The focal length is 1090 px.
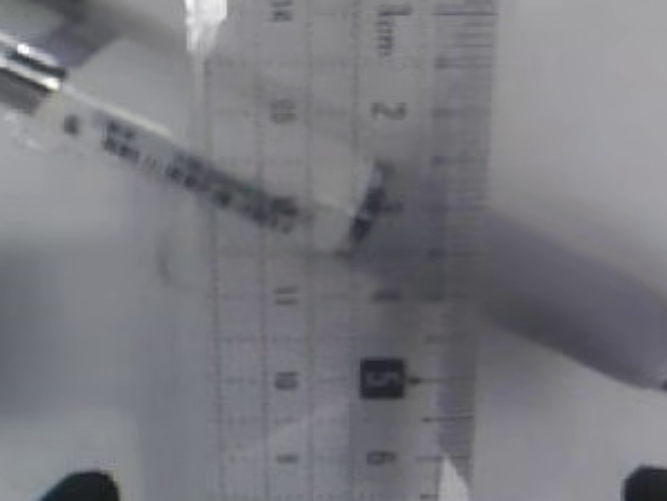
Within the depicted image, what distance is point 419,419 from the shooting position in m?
0.125

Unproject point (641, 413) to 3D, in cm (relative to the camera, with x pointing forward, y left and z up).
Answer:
(12.9, -3.6, -1.9)

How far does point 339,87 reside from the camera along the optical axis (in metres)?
0.112

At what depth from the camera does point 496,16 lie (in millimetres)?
108

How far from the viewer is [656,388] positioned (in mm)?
123

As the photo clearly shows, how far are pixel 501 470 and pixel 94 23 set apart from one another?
0.228 ft

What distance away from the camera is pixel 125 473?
5.17 inches

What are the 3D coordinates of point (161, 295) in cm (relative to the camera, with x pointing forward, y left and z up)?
(12.3, 1.9, -0.5)

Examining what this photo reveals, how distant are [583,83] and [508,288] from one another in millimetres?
23

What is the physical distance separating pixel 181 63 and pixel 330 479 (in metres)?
0.052

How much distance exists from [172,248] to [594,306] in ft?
0.153

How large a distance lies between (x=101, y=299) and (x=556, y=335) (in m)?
0.051

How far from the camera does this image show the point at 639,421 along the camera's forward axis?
5.10 inches

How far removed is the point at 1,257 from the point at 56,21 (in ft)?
0.094

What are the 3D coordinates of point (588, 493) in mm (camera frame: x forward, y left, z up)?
(133, -31, -30)

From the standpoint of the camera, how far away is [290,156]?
11.3 cm

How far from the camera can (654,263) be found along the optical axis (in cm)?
12.2

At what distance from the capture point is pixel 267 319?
0.400 ft
